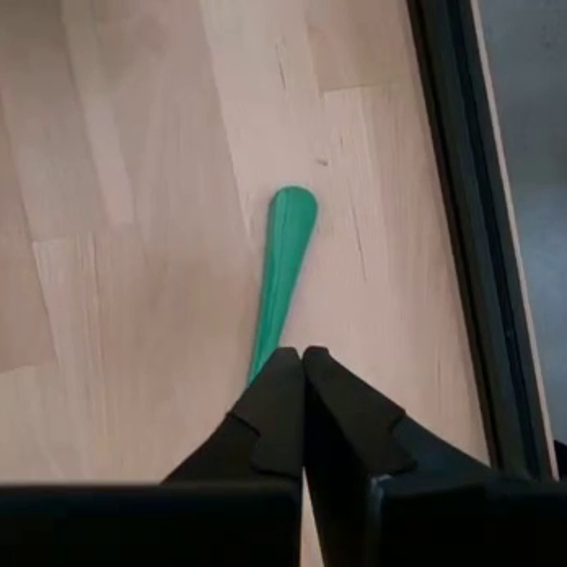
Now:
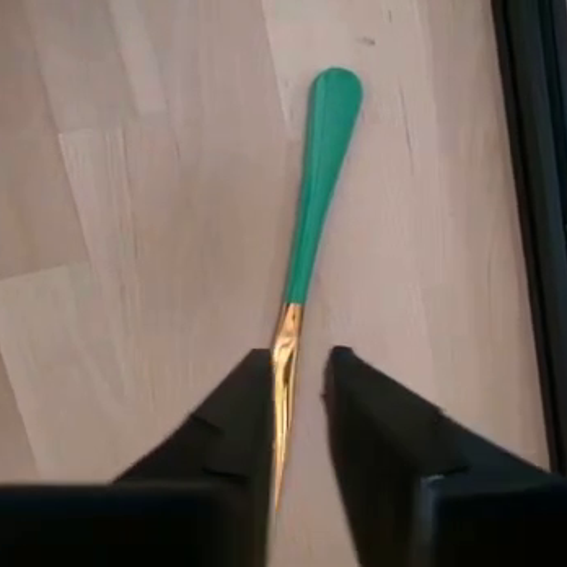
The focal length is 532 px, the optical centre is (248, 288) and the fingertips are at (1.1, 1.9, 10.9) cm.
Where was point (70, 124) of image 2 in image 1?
[45, 234]
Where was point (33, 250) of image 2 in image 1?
[2, 351]
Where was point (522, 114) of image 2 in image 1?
[462, 227]
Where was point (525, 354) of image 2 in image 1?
[475, 440]
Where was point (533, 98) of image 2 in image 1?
[471, 214]
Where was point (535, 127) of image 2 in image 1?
[474, 240]
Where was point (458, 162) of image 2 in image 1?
[406, 269]
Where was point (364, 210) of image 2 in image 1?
[320, 316]
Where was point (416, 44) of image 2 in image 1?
[365, 166]
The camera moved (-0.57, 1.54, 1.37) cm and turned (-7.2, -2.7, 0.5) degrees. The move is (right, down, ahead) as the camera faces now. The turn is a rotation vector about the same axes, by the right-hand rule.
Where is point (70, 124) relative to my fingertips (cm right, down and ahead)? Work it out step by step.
Match in image 1: (45, 234)
Lens distortion: small
Corrected for the turn = (45, 234) rotated by (7.2, 2.7, -0.5) degrees = (69, 168)
Disparity in y = 168 − 124 = 44 px
Pixels from centre = 168 − 288 = -120 px
Depth = (focal length × move down − pixels from centre × move ahead) ÷ disparity = (532 × 1.54 − (-120) × 1.37) ÷ 44 = (819.28 − (-164.4)) ÷ 44 = 983.68 ÷ 44 = 22.4 cm
Right of the camera = (x − centre x) × depth ÷ focal length = (70 − 248) × 22.4 ÷ 532 = -7.5 cm
Down from the camera = (y − centre y) × depth ÷ focal length = (124 − 288) × 22.4 ÷ 532 = -6.9 cm
Offset = (right, down, depth) − fingertips = (-7.5, -6.9, 22.4) − (1.1, 1.9, 10.9) = (-8.6, -8.8, 11.5) cm
Would the fingertips close on that exact spot? no
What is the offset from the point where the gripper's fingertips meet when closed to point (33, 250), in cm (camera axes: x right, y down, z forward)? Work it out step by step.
Match in image 1: (2, 351)
Lens distortion: small
Corrected for the turn = (2, 351) rotated by (7.2, 2.7, -0.5) degrees = (34, 285)
Disparity in y = 285 − 250 = 35 px
Pixels from centre = 285 − 288 = -3 px
Depth = (focal length × move down − pixels from centre × move ahead) ÷ disparity = (532 × 1.54 − (-3) × 1.37) ÷ 35 = (819.28 − (-4.11)) ÷ 35 = 823.39 ÷ 35 = 23.5 cm
Right of the camera = (x − centre x) × depth ÷ focal length = (33 − 248) × 23.5 ÷ 532 = -9.5 cm
Down from the camera = (y − centre y) × depth ÷ focal length = (250 − 288) × 23.5 ÷ 532 = -1.7 cm
Offset = (right, down, depth) − fingertips = (-9.5, -1.7, 23.5) − (1.1, 1.9, 10.9) = (-10.6, -3.6, 12.6) cm
Would the fingertips close on that exact spot? no
